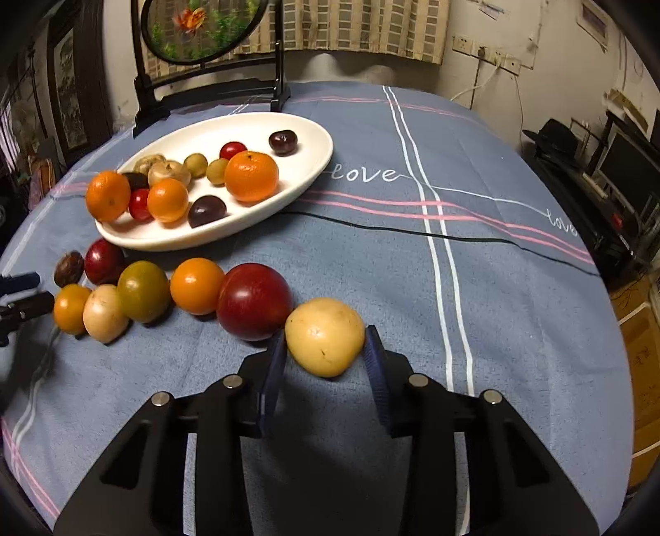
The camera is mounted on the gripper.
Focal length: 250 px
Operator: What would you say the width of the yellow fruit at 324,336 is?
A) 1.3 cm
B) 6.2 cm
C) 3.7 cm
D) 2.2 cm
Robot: C
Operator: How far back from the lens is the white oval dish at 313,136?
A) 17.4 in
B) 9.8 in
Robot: B
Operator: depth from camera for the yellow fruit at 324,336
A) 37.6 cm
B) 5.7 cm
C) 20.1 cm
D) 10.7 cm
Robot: D
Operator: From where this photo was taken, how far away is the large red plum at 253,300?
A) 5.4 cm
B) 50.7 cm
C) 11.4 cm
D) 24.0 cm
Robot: C
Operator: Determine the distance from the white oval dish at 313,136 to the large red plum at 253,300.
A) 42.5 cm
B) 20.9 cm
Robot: B
